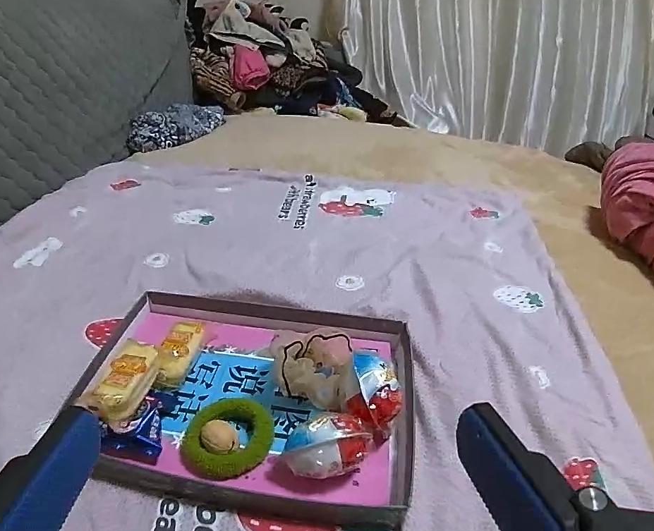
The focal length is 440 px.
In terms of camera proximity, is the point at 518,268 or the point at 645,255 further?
the point at 645,255

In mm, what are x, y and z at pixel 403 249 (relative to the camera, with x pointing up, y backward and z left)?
(25, -651, -117)

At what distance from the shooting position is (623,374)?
17.35 inches

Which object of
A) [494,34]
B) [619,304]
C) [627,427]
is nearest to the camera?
[627,427]

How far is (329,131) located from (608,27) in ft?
7.391

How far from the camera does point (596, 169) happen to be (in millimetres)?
1425

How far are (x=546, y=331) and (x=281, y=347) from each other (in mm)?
348

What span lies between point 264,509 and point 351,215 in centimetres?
55.5

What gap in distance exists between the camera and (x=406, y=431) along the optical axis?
35.3 centimetres

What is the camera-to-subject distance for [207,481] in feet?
0.920

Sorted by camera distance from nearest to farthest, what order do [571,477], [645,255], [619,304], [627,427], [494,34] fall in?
[571,477], [627,427], [619,304], [645,255], [494,34]

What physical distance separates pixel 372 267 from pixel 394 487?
0.335 m

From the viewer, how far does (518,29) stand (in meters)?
2.147

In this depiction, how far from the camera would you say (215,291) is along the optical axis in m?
0.524

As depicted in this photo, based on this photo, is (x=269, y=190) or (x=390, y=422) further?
(x=269, y=190)

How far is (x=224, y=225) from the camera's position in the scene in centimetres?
68.7

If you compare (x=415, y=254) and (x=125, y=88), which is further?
(x=125, y=88)

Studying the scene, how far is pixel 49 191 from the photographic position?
0.869 meters

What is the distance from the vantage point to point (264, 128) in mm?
1404

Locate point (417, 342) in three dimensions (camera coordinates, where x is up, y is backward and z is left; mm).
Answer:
(-84, -470, -101)

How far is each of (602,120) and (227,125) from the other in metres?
2.445

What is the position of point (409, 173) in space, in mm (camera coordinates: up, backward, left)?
(226, -1042, -206)

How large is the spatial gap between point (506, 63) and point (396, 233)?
2184 millimetres
